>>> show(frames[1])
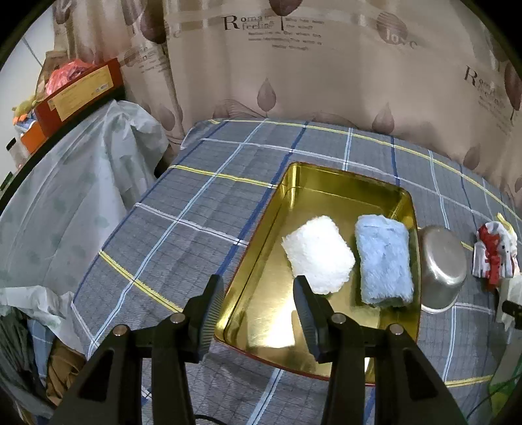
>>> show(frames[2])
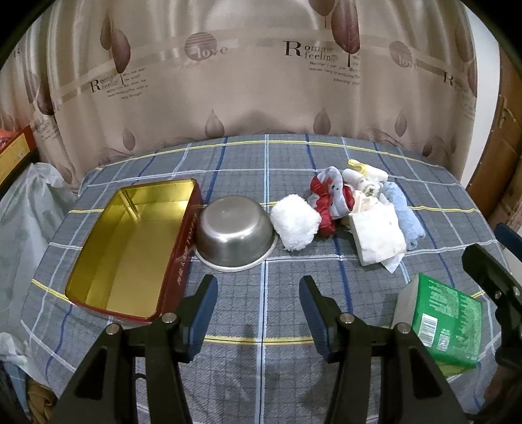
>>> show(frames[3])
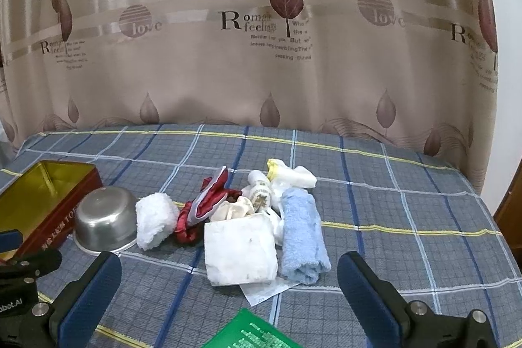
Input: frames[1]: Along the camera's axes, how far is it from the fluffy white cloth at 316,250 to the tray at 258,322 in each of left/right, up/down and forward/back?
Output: 5.5cm left, then 7.4cm down, then 0.4cm forward
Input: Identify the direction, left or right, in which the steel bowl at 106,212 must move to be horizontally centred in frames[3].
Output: right
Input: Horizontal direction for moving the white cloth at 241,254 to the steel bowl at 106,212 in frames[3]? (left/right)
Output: left
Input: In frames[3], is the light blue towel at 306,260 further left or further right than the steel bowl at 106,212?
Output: right
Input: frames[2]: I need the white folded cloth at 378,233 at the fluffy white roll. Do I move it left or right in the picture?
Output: left
